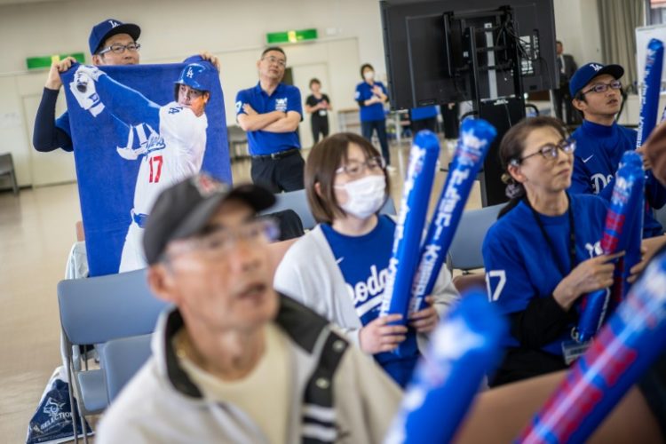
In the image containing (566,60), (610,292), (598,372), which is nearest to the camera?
(598,372)

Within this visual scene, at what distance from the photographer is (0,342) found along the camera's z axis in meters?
6.12

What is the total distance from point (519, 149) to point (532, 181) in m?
0.14

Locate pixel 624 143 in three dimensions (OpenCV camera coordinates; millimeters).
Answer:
(1416, -381, 4168)

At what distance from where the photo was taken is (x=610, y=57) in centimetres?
1684

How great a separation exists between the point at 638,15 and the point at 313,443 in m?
16.0

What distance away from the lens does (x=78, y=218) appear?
1295 cm

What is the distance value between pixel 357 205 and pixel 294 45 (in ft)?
61.7

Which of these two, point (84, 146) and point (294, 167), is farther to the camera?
point (294, 167)

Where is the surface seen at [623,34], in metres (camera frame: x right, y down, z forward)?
(5.51, -3.56, 16.27)

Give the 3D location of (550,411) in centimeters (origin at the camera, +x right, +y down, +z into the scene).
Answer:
(34, 30, 135)

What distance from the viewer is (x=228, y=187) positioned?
1536 millimetres

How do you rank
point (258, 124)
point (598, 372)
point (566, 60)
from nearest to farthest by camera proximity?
point (598, 372)
point (258, 124)
point (566, 60)

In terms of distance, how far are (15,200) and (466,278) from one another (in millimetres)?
15830

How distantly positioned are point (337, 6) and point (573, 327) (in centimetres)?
1913

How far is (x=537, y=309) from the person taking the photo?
268 cm

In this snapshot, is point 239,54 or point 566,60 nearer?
point 566,60

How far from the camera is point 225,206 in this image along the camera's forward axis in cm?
146

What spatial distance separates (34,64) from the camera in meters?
19.5

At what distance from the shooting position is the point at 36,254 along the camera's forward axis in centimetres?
980

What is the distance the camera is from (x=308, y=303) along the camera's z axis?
2561 mm

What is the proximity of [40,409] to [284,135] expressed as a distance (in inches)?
117

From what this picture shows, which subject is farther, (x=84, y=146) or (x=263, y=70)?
(x=263, y=70)
